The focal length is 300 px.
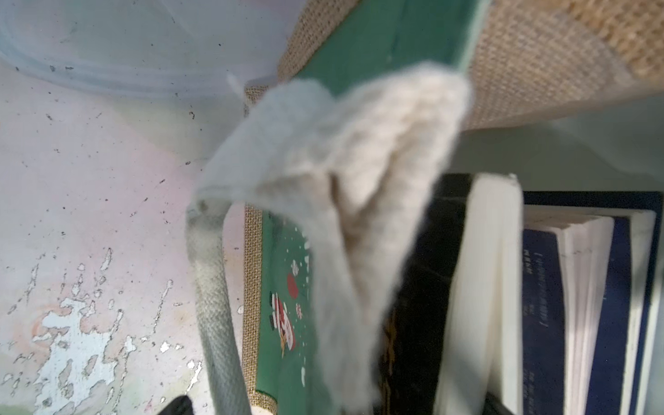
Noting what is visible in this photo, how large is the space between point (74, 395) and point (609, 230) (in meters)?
0.36

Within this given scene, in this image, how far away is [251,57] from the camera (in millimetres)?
245

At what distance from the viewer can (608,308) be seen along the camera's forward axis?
148 mm

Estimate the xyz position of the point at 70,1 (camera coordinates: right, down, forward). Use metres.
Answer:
(-0.171, -0.127, 0.205)

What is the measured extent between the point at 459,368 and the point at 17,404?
0.31 m

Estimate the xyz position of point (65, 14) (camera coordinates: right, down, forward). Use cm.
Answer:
(-17.5, -11.9, 20.4)

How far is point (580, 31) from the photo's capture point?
6.6cm

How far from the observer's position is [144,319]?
0.24 meters

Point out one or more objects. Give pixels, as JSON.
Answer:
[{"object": "black book", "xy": [401, 310]}, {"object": "cream handle", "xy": [331, 197]}]

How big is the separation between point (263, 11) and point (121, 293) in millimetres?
232

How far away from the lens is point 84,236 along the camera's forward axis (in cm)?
22.1

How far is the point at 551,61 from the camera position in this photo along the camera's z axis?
0.07 m

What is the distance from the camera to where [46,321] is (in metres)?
0.22

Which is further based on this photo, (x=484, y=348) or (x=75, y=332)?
(x=75, y=332)

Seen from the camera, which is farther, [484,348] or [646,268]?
[646,268]

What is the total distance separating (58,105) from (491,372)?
28.1cm

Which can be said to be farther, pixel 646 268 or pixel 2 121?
pixel 2 121

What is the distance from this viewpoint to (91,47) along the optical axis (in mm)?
211
